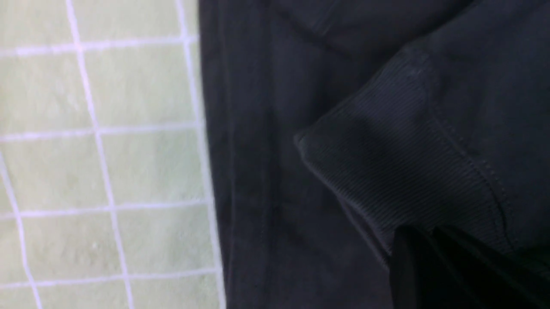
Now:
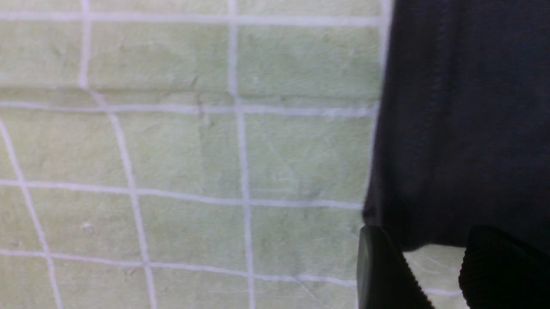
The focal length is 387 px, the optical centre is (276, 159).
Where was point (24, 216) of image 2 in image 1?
out of view
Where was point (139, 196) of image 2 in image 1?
out of view
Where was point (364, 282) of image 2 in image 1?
on the gripper
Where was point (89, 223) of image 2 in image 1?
out of view
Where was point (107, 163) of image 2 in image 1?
out of view
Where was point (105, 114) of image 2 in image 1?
out of view
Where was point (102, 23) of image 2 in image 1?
out of view
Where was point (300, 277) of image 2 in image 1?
out of view
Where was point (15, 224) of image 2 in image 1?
out of view
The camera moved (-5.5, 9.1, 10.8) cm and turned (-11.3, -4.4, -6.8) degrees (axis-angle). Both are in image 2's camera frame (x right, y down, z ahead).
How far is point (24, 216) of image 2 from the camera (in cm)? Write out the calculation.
Match in image 1: out of view, so can't triangulate
Estimated depth ≈ 17.3 cm
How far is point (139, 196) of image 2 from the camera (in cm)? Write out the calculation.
Match in image 1: out of view, so can't triangulate
Estimated depth ≈ 16.2 cm
